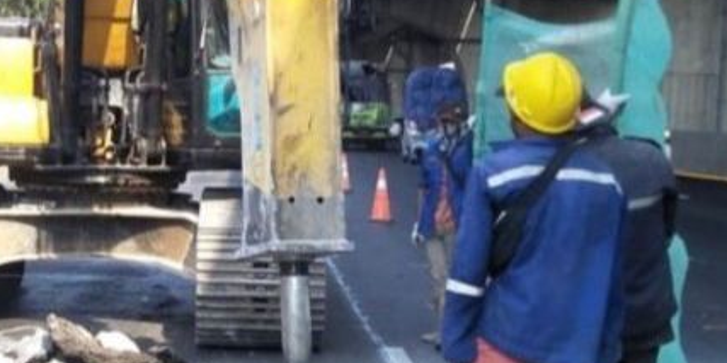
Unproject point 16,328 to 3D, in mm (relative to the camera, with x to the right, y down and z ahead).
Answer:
(-2529, 1067, 9985)

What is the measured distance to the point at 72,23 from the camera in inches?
372

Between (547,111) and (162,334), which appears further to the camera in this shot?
(162,334)

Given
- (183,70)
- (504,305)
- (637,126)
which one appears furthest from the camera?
(183,70)

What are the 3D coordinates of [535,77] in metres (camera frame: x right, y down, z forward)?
(0.55, -0.33, 4.48)

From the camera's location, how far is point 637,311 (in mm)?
4882

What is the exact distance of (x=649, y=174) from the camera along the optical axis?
486 centimetres

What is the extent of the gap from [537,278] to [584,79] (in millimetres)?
1822

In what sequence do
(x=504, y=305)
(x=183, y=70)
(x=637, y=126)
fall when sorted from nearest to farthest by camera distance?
(x=504, y=305) < (x=637, y=126) < (x=183, y=70)

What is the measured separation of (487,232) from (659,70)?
1858 mm

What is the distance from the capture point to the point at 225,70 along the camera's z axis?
9476mm

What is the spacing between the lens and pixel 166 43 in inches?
386

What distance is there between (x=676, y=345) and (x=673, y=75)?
2769 cm

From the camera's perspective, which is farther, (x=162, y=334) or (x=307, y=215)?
(x=162, y=334)

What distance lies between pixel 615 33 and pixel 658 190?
3.80ft

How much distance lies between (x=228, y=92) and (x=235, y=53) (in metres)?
2.89

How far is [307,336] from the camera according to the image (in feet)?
20.3

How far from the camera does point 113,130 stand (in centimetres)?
1021

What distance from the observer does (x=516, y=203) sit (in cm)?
433

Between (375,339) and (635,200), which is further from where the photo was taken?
(375,339)

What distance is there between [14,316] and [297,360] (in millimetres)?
5105

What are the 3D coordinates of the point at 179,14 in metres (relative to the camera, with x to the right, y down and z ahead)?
(-1.33, -1.21, 10.00)

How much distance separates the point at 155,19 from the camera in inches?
382
